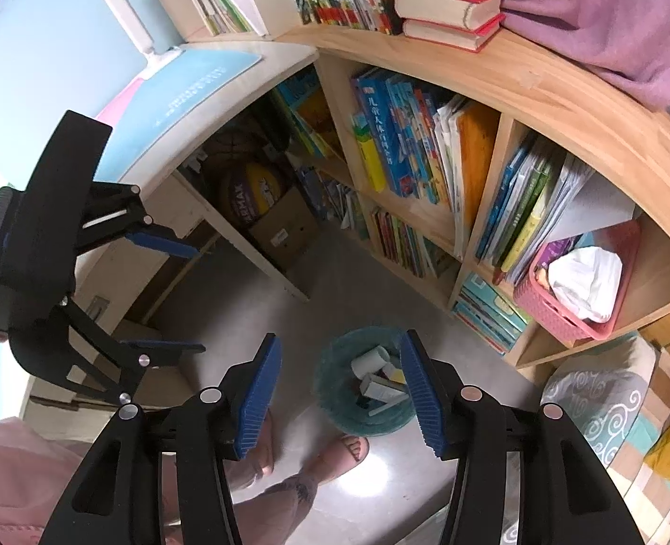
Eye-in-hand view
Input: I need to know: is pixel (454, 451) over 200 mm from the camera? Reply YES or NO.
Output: NO
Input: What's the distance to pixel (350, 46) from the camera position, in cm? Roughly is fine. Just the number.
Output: 30
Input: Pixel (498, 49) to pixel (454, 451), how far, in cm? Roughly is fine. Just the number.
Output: 41
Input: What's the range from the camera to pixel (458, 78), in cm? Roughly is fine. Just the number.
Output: 23
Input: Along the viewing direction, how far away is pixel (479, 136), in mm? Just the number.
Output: 335
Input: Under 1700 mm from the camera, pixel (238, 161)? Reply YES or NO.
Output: YES
